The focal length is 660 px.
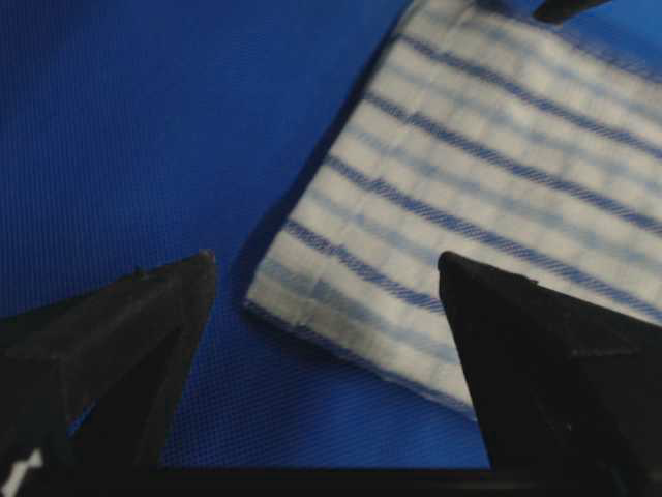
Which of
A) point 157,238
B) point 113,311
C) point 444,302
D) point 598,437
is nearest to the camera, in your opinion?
point 598,437

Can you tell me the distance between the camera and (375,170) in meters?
0.216

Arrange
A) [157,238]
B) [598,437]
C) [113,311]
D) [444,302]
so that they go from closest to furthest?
1. [598,437]
2. [113,311]
3. [444,302]
4. [157,238]

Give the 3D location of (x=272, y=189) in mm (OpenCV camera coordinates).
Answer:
(-15, -18, 213)

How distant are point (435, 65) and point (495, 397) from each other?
13.9 cm

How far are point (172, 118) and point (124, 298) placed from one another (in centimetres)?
11.2

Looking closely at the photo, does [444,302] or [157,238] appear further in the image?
[157,238]

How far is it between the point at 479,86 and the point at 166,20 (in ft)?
0.374

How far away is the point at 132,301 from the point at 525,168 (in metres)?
0.151

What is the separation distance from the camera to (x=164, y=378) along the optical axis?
134mm

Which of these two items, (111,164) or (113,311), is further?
(111,164)

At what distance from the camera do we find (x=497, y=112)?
0.228 metres

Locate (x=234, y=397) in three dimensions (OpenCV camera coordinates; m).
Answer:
(-0.025, 0.044, 0.190)

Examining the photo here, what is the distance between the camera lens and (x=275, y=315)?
7.72 inches

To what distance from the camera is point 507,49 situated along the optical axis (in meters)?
0.237

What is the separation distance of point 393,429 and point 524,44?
14.7cm

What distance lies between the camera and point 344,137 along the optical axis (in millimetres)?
219

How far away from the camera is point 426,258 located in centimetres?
20.8

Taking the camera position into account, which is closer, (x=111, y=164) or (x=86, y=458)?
(x=86, y=458)

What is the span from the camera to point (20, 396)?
8.8 centimetres

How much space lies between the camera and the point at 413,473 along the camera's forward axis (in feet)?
0.299

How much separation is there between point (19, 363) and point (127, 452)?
39 millimetres

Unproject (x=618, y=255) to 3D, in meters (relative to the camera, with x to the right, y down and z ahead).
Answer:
(0.097, 0.003, 0.212)
